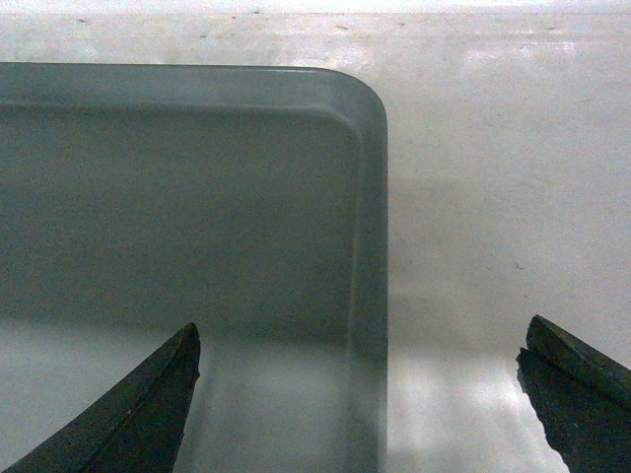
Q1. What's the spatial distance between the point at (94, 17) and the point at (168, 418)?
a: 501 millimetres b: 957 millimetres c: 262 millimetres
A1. c

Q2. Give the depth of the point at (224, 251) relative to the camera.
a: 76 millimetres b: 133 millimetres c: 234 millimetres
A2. b

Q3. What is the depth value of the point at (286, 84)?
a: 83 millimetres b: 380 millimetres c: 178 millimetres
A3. c

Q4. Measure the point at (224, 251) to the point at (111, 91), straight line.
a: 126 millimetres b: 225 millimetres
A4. a

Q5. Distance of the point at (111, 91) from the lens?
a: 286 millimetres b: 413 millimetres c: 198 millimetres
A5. c

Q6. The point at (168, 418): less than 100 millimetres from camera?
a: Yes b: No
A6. a

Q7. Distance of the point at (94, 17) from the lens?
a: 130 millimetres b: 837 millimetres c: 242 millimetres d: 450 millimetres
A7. c

